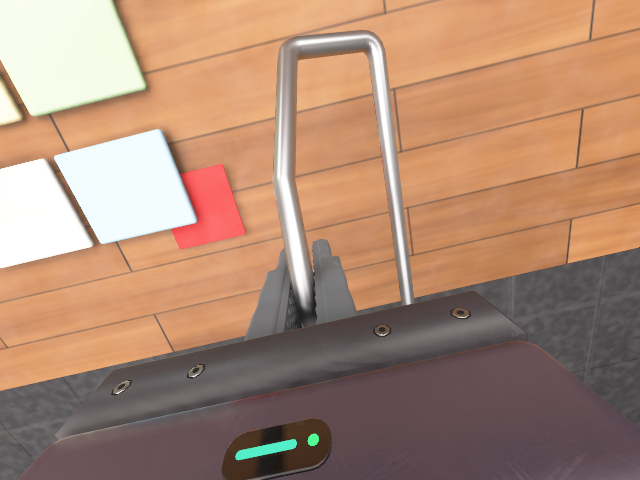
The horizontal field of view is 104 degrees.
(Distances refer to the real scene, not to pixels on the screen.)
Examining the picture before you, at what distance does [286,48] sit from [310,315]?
14.6cm

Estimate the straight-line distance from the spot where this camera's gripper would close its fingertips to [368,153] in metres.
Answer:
0.182

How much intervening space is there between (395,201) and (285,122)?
10.3 centimetres

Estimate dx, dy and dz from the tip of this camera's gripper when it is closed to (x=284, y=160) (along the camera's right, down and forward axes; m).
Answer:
(-0.009, -0.053, -0.058)

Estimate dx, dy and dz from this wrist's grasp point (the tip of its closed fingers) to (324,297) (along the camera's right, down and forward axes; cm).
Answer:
(1.1, 1.1, -7.9)

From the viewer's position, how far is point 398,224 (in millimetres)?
200

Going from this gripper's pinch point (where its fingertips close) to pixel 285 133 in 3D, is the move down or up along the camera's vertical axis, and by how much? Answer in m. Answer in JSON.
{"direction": "up", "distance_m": 0.068}

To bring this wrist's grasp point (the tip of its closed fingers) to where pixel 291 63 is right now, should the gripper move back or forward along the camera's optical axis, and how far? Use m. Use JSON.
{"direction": "back", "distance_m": 0.045}

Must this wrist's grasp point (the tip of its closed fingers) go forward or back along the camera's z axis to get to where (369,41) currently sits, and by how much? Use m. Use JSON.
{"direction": "back", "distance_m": 0.027}

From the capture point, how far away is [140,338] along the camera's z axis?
0.373m

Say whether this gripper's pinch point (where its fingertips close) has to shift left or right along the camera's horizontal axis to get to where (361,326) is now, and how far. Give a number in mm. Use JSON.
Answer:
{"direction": "right", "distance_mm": 20}

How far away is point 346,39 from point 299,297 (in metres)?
0.155

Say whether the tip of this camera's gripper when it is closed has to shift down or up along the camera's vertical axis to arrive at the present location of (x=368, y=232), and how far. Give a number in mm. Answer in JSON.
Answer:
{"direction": "up", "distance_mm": 23}

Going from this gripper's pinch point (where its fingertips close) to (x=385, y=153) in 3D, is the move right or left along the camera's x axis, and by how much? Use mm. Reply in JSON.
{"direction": "right", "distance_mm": 57}

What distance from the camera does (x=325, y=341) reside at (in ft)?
0.219

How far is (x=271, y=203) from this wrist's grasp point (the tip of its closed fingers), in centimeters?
15.6

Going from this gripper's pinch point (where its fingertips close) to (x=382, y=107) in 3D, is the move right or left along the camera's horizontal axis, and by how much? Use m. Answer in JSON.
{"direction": "right", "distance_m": 0.052}

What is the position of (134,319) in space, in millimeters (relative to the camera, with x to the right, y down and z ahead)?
(-267, 114, 362)

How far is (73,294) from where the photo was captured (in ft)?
1.132

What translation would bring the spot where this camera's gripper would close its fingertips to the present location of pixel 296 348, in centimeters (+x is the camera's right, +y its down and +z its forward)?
(0.3, 1.6, -11.8)
